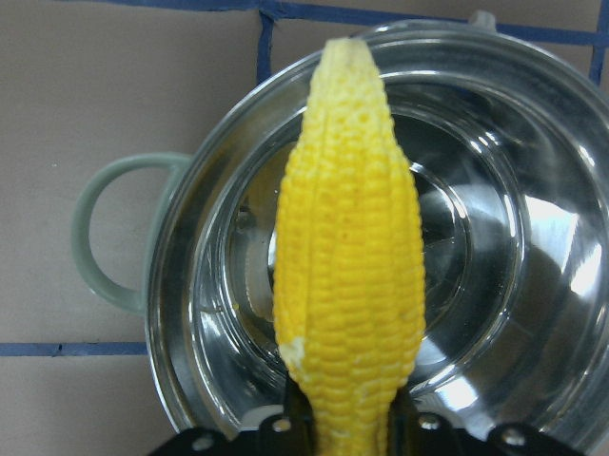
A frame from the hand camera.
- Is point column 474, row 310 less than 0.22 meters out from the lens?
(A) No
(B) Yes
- A
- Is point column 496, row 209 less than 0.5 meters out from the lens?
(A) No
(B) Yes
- B
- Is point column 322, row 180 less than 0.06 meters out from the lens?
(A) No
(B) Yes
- A
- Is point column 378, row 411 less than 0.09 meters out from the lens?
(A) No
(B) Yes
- A
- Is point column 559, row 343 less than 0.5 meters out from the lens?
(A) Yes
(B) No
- A
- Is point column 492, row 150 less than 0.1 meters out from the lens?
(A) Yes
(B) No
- B
